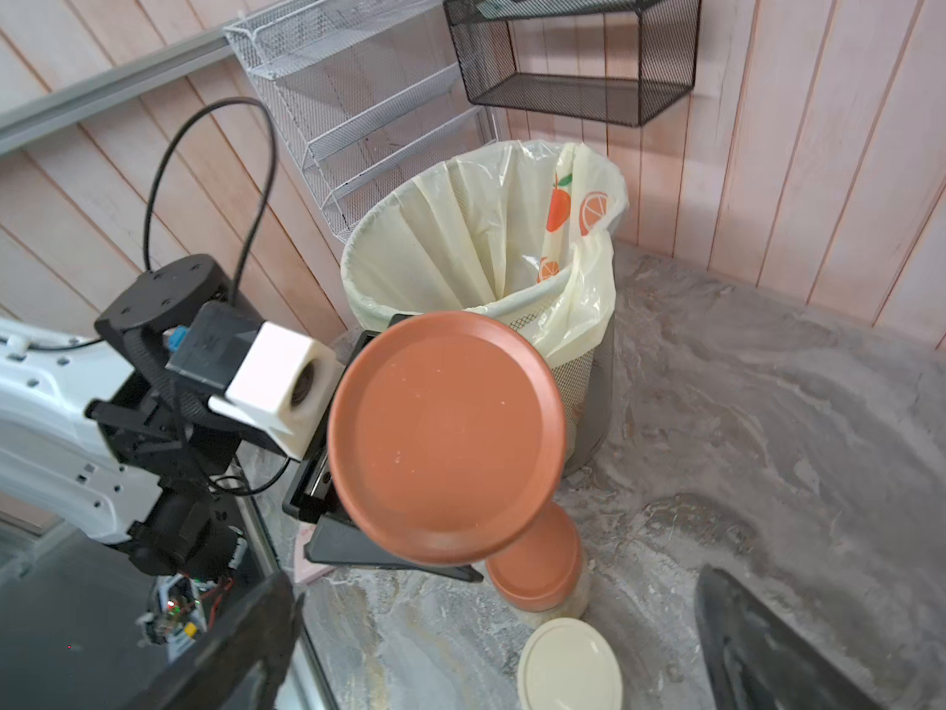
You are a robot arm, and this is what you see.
Within 10 millimetres, is the end effector aimed at the terracotta lid at (x=448, y=423)?

no

How far ahead of your fingertips is the terracotta lid at (x=448, y=423), counting only the way the gripper faces, in mm?

Only counting the approach direction, the terracotta lid at (x=448, y=423) is forward of the fingertip plane by 51 millimetres.

